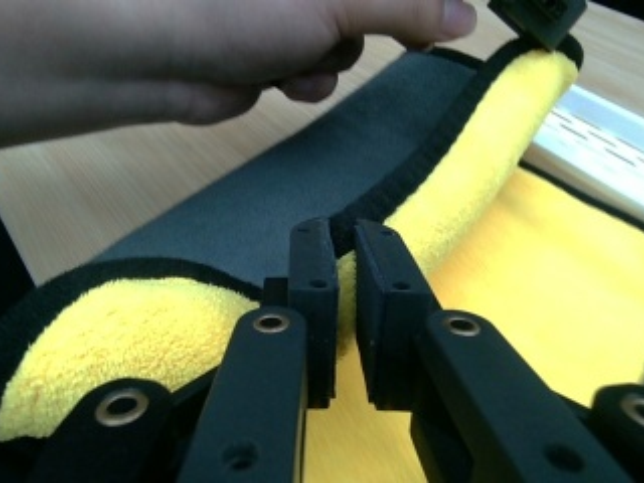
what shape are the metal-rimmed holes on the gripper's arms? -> round, like small rings
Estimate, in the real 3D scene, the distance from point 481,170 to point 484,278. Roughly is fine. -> 7 cm
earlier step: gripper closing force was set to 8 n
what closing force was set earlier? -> it was set to 8 n.
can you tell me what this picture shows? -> a black gripper is holding the edge of a yellow and grey cloth with black trim over a wood-look surface, with a person's hand close by.
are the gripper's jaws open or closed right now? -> nearly closed, pinching the fabric
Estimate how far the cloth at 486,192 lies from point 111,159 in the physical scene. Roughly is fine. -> 21 cm
